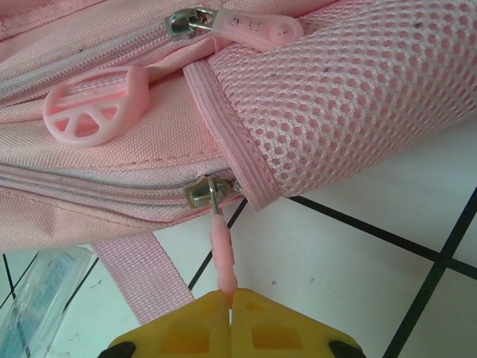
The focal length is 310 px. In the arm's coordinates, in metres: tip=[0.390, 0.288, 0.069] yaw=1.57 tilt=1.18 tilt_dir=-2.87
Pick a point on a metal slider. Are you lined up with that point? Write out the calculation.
Metal slider: pixel (206, 192)
Going straight down, the gripper lands at: (303, 341)
Error right in the picture: about 0.003 m
Error up in the picture: about 0.030 m
Picture right, in the arm's axes = (cos(yaw), sin(yaw)) = (cos(1.57), sin(1.57)) = (0.001, 1.000)
Picture up, in the arm's axes = (-sin(yaw), cos(yaw)) = (-1.000, 0.001)
Move = error right * picture right + error up * picture up = 0.003 * (0.001, 1.000) + 0.030 * (-1.000, 0.001) = (-0.030, 0.003) m
Goal = tip + move = (0.390, 0.288) + (-0.030, 0.003) = (0.360, 0.291) m
Length of the move = sqrt((-0.030)^2 + 0.003^2) = 0.030 m
Lined up (within 0.02 m)? 0.030 >= 0.02, so no
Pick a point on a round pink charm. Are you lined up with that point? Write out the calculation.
Round pink charm: pixel (97, 103)
Going straight down, the gripper lands at: (303, 341)
Error right in the picture: about -0.018 m
Error up in the picture: about 0.056 m
Picture right, in the arm's axes = (cos(yaw), sin(yaw)) = (cos(1.57), sin(1.57)) = (0.001, 1.000)
Picture up, in the arm's axes = (-sin(yaw), cos(yaw)) = (-1.000, 0.001)
Move = error right * picture right + error up * picture up = -0.018 * (0.001, 1.000) + 0.056 * (-1.000, 0.001) = (-0.056, -0.018) m
Goal = tip + move = (0.390, 0.288) + (-0.056, -0.018) = (0.334, 0.270) m
Length of the move = sqrt((-0.056)^2 + (-0.018)^2) = 0.059 m
Lined up (within 0.02 m)? 0.059 >= 0.02, so no
